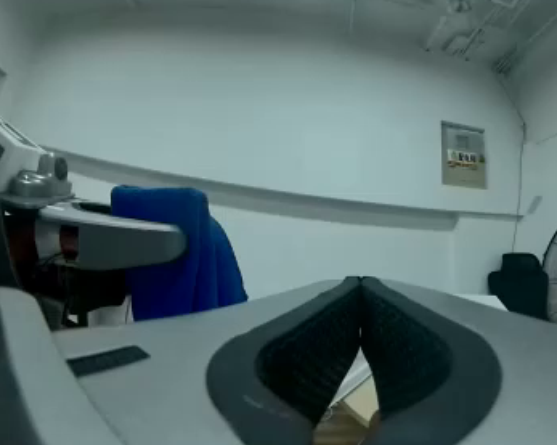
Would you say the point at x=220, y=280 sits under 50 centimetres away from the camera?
Yes
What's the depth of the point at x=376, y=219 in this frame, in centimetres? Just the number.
172.9
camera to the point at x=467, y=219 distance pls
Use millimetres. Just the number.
1568
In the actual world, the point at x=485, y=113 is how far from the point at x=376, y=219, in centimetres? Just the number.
148.1
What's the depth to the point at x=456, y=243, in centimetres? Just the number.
159.6
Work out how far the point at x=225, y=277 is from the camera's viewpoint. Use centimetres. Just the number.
22.5
